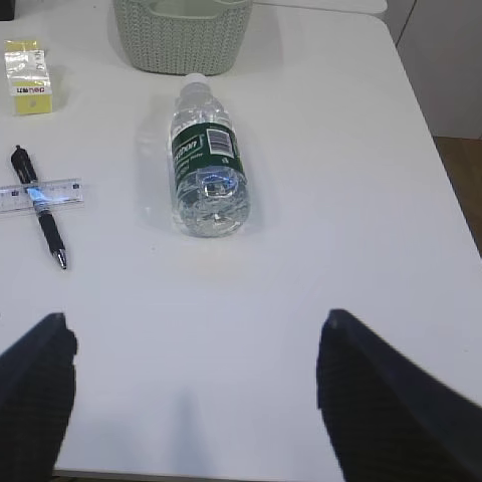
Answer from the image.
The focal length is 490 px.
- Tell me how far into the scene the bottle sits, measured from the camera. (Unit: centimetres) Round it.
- 39 centimetres
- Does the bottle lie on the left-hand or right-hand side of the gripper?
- Right
